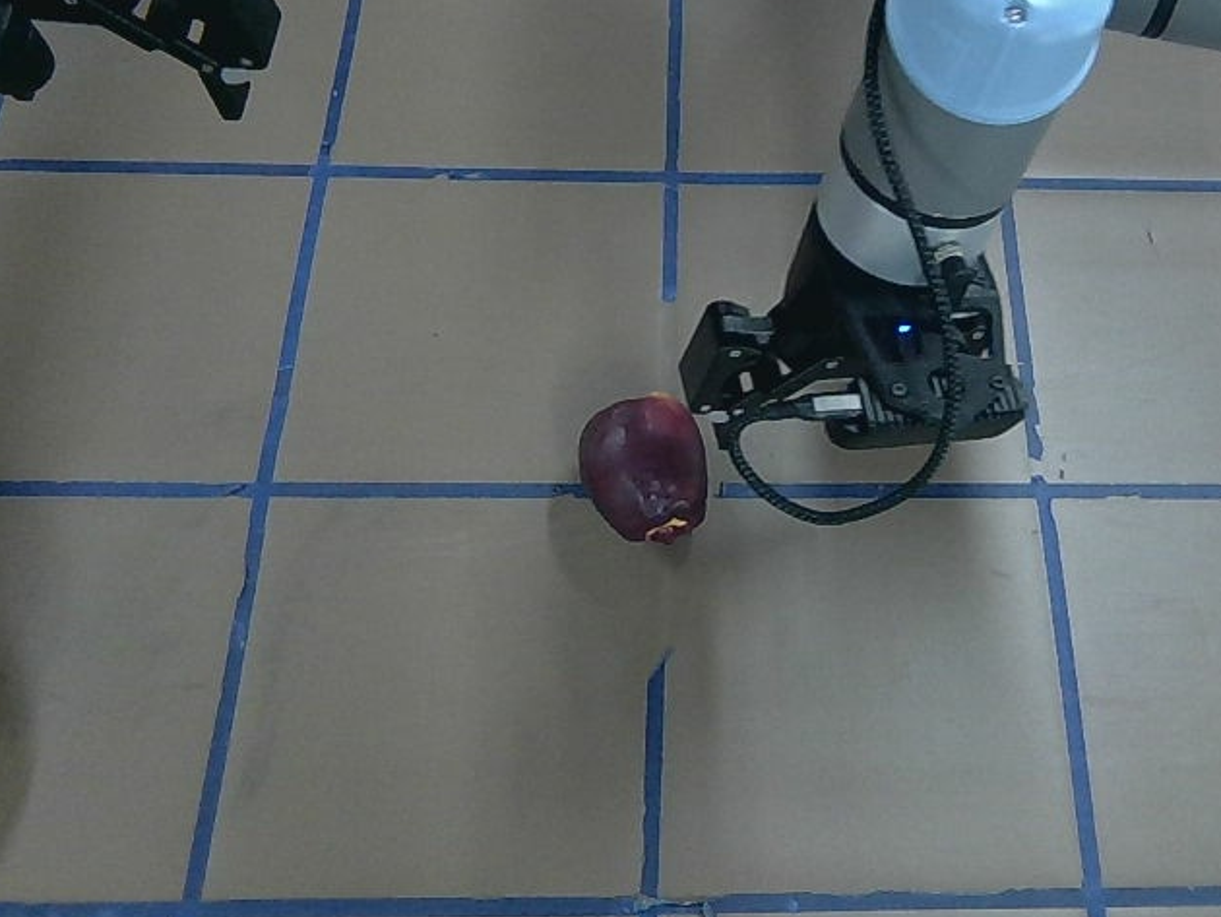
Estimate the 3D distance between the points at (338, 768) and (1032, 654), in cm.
40.8
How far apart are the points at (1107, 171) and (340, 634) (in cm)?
61.0
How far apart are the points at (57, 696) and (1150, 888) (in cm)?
62.6
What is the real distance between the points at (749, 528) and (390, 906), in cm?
28.7
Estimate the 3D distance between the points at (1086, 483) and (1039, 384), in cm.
7.4
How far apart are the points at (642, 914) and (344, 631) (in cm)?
23.9
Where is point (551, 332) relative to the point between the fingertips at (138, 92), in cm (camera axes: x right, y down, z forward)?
13.2, 11.6, 30.8
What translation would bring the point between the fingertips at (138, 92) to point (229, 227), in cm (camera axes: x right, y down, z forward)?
-9.6, 4.5, 33.9
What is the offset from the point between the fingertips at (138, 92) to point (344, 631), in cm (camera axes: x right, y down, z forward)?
2.6, 29.0, 20.3
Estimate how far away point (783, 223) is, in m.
0.952
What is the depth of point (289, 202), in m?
0.948
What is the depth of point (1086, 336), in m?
0.924
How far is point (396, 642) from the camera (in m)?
0.799
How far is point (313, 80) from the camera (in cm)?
100.0
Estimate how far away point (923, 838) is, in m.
0.758
